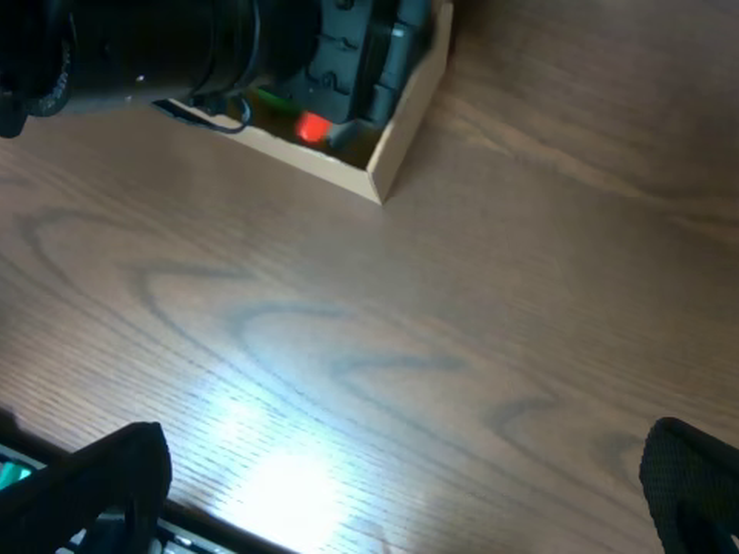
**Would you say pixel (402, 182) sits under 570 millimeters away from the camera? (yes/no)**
yes

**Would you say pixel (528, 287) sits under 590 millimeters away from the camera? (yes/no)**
yes

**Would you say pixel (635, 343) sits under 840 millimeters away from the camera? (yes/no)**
yes

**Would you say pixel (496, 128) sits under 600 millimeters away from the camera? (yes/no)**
yes

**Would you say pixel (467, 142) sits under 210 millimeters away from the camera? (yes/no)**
no

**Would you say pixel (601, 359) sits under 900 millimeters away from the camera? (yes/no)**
yes

